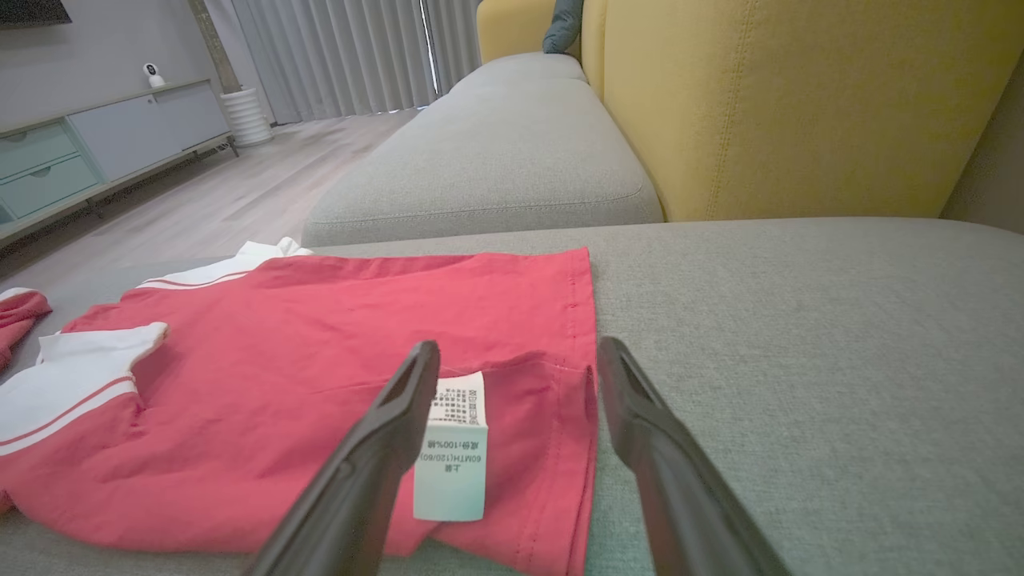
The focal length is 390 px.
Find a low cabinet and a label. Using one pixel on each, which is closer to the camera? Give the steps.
Low cabinet: at (96, 145), depth ≈ 180.0 cm
Label: at (451, 448), depth ≈ 14.4 cm
Compare the depths: 14.4 < 180.0
Closer to the camera: label
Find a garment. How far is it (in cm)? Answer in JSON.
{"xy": [320, 361], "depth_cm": 24.4}
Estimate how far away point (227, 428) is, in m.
0.209
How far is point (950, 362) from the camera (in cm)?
19.6
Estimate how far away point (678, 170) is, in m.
0.532
